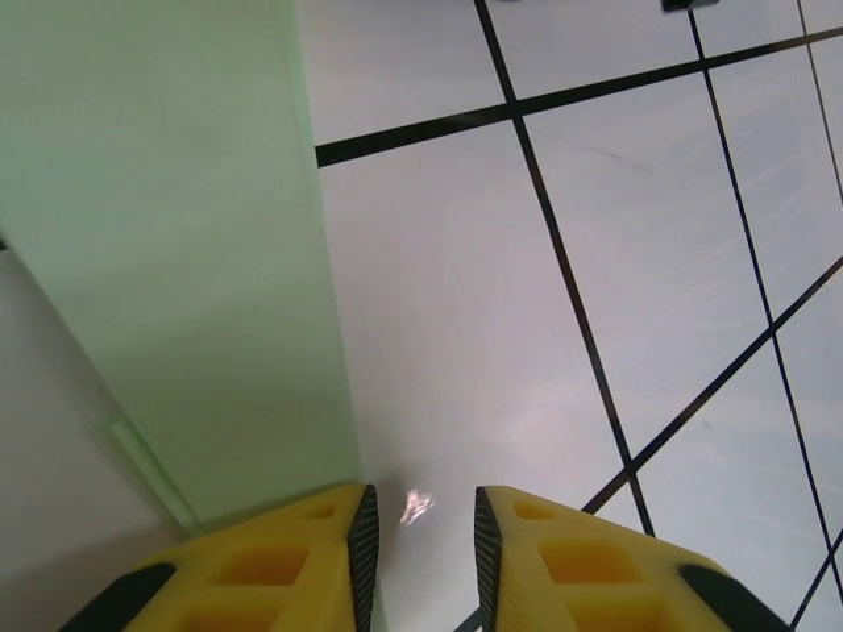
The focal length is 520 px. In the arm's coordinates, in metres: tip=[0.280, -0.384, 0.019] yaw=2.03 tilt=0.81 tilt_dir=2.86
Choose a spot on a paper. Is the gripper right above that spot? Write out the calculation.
Paper: at (173, 265)
Where the gripper would land: (397, 498)
Offset right in the picture ≈ -0.044 m
Offset up in the picture ≈ 0.041 m
Picture right, in the arm's axes = (cos(yaw), sin(yaw)) = (cos(2.03), sin(2.03)) = (-0.443, 0.896)
Picture up, in the arm's axes = (-sin(yaw), cos(yaw)) = (-0.896, -0.443)
Move = offset right × picture right + offset up × picture up = -0.044 × (-0.443, 0.896) + 0.041 × (-0.896, -0.443) = (-0.017, -0.058) m
Target = tip + move = (0.280, -0.384) + (-0.017, -0.058) = (0.263, -0.442) m
Distance to move = √((-0.017)² + (-0.058)²) = 0.060 m
Lined up (within 0.02 m)? 0.060 ≥ 0.02, so no
